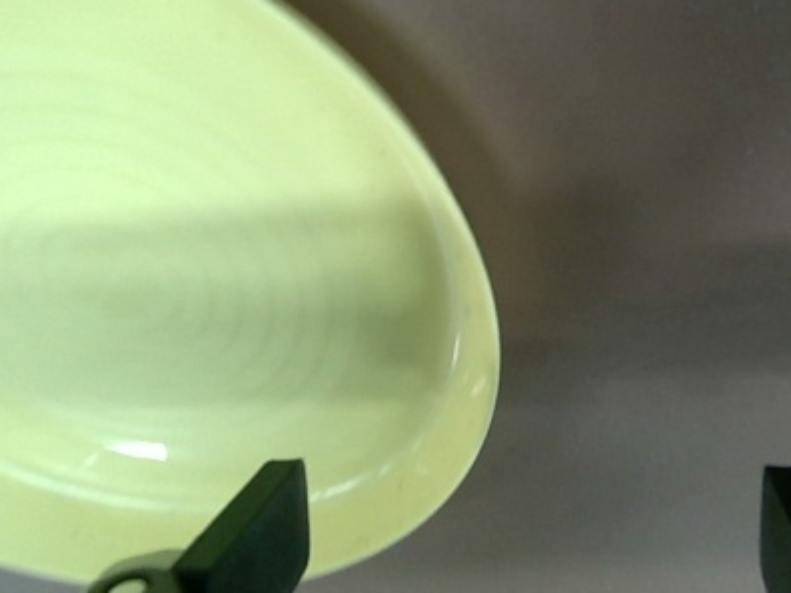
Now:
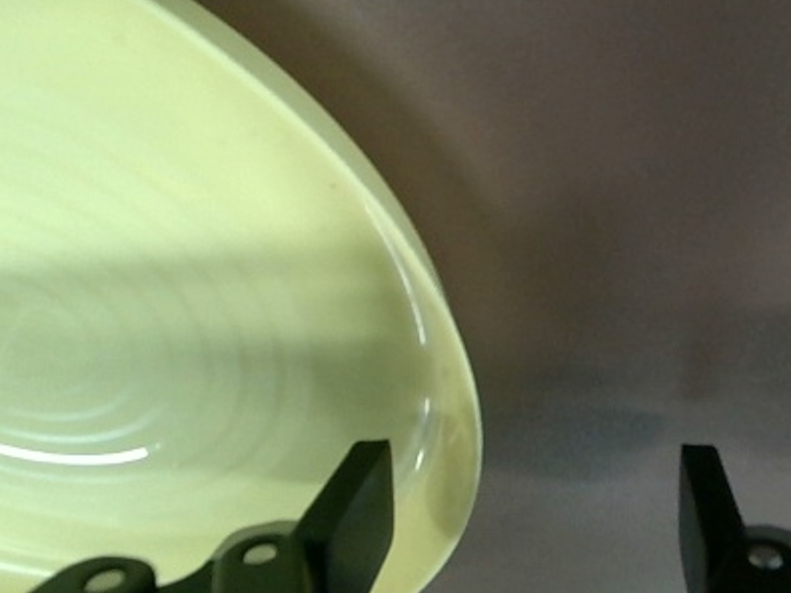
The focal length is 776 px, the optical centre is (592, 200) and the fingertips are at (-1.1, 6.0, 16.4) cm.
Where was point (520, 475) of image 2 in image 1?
[531, 406]
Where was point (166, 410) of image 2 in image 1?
[234, 349]
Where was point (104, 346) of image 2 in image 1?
[187, 292]
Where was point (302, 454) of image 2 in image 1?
[345, 388]
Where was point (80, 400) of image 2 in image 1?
[162, 339]
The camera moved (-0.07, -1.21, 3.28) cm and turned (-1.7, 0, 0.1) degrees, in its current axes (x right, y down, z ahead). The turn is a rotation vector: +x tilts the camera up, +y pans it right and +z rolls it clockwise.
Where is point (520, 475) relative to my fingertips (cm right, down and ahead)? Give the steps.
In image 1: (531, 406)
Lens distortion: small
With the camera's turn undone = (531, 406) rotated by (1.7, 0, -0.1) degrees = (532, 382)
Disparity in y = 382 − 475 = -93 px
Pixels from centre = 382 − 200 = 182 px
Depth = (focal length × move down − pixels from centre × move ahead) ÷ disparity = (776 × (-1.21) − 182 × 3.28) ÷ (-93) = (-938.96 − 596.96) ÷ (-93) = -1535.92 ÷ (-93) = 16.5 cm
Right of the camera = (x − centre x) × depth ÷ focal length = (520 − 592) × 16.5 ÷ 776 = -1.5 cm
Down from the camera = (y − centre y) × depth ÷ focal length = (475 − 200) × 16.5 ÷ 776 = 5.8 cm
From the fingertips = (right, down, depth) − fingertips = (-1.5, 5.8, 16.5) − (-1.1, 6.0, 16.4) = (-0.4, -0.2, 0.1) cm
Would the fingertips close on that exact spot? yes
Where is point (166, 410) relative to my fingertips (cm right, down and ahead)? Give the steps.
In image 1: (234, 349)
Lens distortion: small
With the camera's turn undone = (234, 349) rotated by (1.7, 0, -0.1) degrees = (236, 326)
Disparity in y = 326 − 410 = -84 px
Pixels from centre = 326 − 200 = 126 px
Depth = (focal length × move down − pixels from centre × move ahead) ÷ disparity = (776 × (-1.21) − 126 × 3.28) ÷ (-84) = (-938.96 − 413.28) ÷ (-84) = -1352.24 ÷ (-84) = 16.1 cm
Right of the camera = (x − centre x) × depth ÷ focal length = (166 − 592) × 16.1 ÷ 776 = -8.8 cm
Down from the camera = (y − centre y) × depth ÷ focal length = (410 − 200) × 16.1 ÷ 776 = 4.4 cm
From the fingertips = (right, down, depth) − fingertips = (-8.8, 4.4, 16.1) − (-1.1, 6.0, 16.4) = (-7.7, -1.6, -0.3) cm
Would the fingertips close on that exact spot? no
